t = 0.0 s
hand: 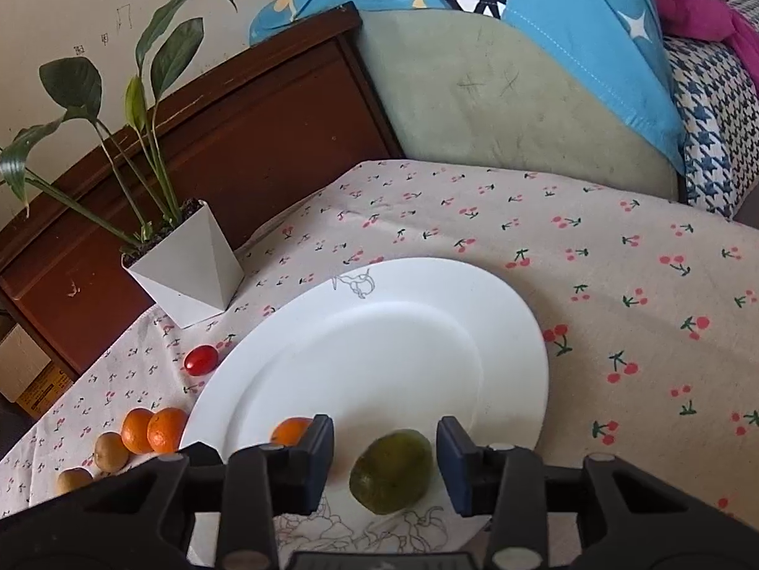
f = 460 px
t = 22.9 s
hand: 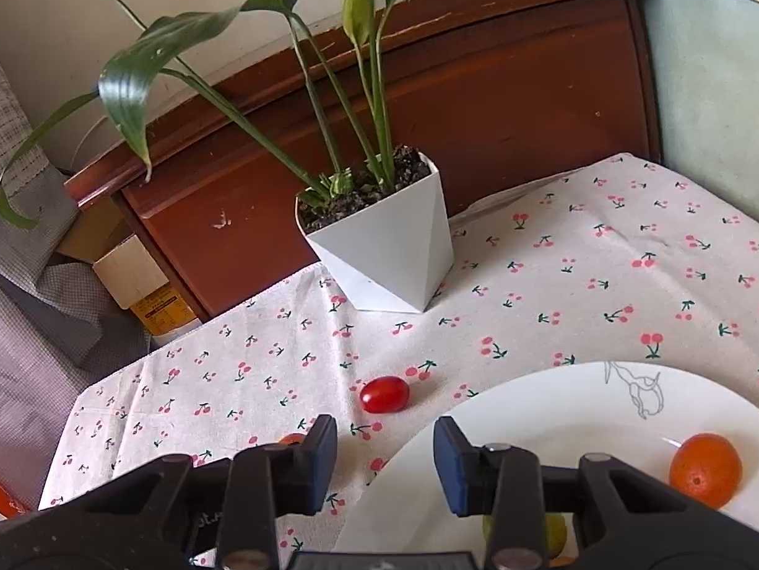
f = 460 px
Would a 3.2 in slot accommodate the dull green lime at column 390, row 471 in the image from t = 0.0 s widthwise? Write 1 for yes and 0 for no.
1
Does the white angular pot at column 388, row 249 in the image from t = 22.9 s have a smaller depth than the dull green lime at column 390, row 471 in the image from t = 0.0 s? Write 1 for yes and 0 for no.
0
